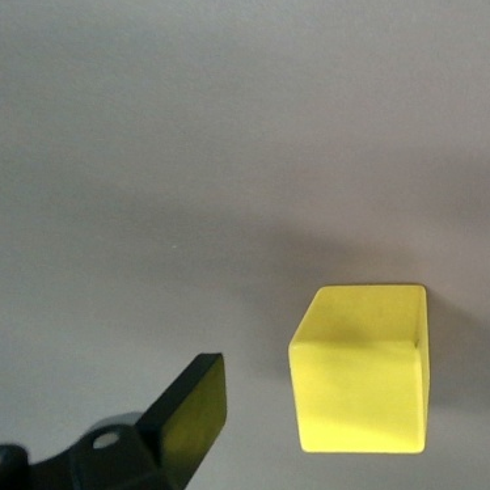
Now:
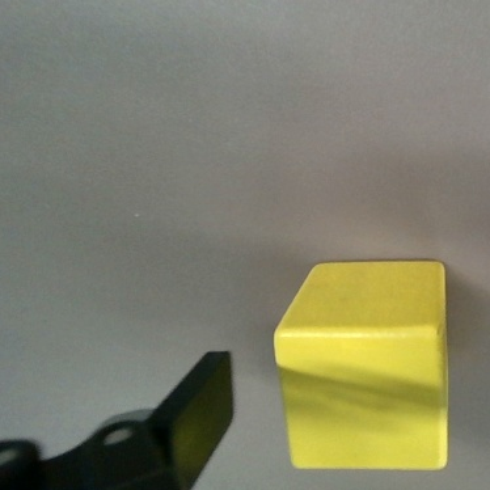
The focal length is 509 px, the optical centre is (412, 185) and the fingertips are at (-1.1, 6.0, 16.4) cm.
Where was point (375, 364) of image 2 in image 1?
[367, 371]
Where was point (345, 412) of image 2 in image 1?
[344, 408]
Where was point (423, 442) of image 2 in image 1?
[406, 431]
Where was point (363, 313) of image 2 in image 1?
[358, 330]
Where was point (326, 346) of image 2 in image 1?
[329, 356]
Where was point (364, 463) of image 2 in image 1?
[360, 447]
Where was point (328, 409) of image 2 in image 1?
[331, 405]
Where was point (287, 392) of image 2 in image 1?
[298, 392]
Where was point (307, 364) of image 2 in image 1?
[314, 371]
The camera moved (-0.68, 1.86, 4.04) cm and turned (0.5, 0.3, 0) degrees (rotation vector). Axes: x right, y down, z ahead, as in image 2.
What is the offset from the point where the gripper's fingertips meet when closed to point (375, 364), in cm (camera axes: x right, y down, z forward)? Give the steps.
Match in image 1: (367, 371)
Lens distortion: small
Corrected for the turn = (367, 371) rotated by (-0.5, -0.3, 0) degrees = (364, 376)
Parallax in y = 376 - 364 = 12 px
Pixels from centre = 376 - 185 = 191 px
Depth = (focal length · move down - pixels from centre · move ahead) / parallax = (509 · 1.86 - 191 · 4.04) / 12 = (946.74 - 771.64) / 12 = 175.1 / 12 = 14.6 cm
Right of the camera = (x - centre x) · depth / focal length = (375 - 412) · 14.6 / 509 = -1.1 cm
Down from the camera = (y - centre y) · depth / focal length = (364 - 185) · 14.6 / 509 = 5.1 cm
Offset = (right, down, depth) - fingertips = (-1.1, 5.1, 14.6) - (-1.1, 6.0, 16.4) = (0.0, -0.9, -1.8) cm
Between the fingers? maybe
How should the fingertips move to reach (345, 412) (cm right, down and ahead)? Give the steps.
Match in image 1: (344, 408)
Lens distortion: small
Corrected for the turn = (344, 408) rotated by (-0.5, -0.3, 0) degrees = (341, 413)
Parallax in x = 341 - 345 = -4 px, too small to triangulate
Estimated depth ≈ 14.8 cm
Right of the camera = (x - centre x) · depth / focal length = (345 - 412) · 14.8 / 509 = -1.9 cm
Down from the camera = (y - centre y) · depth / focal length = (412 - 185) · 14.8 / 509 = 6.6 cm
Offset = (right, down, depth) - fingertips = (-1.9, 6.6, 14.8) - (-1.1, 6.0, 16.4) = (-0.8, 0.6, -1.6) cm
Between the fingers? yes
